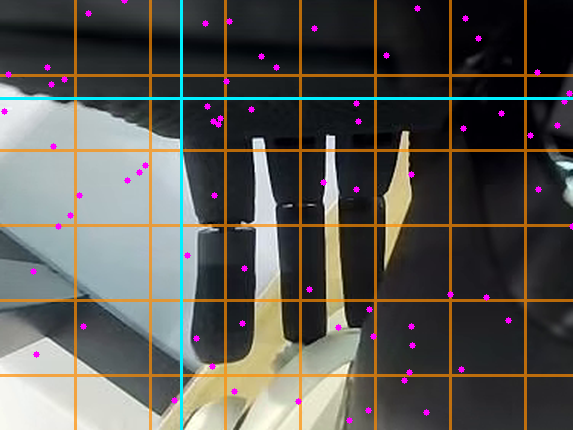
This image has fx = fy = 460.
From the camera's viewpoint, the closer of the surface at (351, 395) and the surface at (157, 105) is the surface at (157, 105).
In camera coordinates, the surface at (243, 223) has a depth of 137 millimetres.
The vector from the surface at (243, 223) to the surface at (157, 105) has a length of 67 millimetres.
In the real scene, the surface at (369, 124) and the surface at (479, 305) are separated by 36 millimetres, point to point.
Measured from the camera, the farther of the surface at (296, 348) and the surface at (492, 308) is the surface at (296, 348).
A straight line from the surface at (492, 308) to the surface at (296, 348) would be 100 millimetres long.
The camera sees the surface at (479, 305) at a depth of 61 millimetres.
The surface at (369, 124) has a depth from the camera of 80 millimetres.
